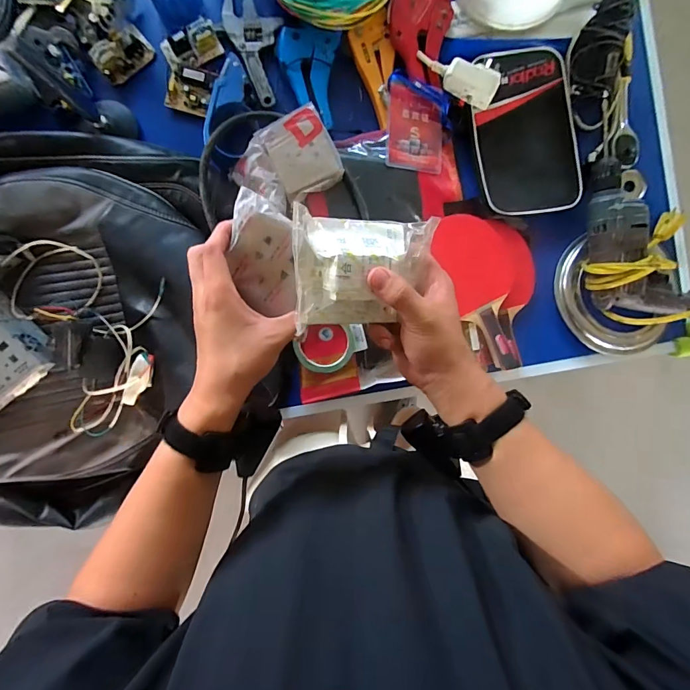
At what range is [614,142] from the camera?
25.78 inches

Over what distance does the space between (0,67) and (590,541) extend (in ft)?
3.06

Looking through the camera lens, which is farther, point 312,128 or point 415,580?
point 312,128

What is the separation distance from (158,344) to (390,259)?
428mm

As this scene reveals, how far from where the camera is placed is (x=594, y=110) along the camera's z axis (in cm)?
67.0

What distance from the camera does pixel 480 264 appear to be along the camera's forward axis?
64.4 cm

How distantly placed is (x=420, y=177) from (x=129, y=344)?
0.52m

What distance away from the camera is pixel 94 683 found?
24.1cm

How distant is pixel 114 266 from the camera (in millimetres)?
611

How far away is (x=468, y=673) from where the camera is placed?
0.21 m

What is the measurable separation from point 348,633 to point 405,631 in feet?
0.11

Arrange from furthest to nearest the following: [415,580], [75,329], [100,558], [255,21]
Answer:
[255,21]
[75,329]
[100,558]
[415,580]

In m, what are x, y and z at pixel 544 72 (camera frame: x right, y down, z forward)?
(0.327, -0.446, 0.653)

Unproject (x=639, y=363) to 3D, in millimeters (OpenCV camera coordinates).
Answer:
(1230, 79, 1666)

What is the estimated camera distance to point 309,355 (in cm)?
63.7

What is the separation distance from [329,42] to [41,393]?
73.9cm

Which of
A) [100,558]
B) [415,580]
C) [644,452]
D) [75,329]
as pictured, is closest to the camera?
[415,580]

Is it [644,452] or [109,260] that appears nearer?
[109,260]

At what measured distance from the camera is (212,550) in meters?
0.39

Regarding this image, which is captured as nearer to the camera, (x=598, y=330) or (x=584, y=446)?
(x=598, y=330)

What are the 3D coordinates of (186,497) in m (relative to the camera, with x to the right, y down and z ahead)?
(-0.137, 0.131, 0.343)

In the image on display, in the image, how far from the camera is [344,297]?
31.7 centimetres

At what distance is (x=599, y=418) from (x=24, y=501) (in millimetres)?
2136
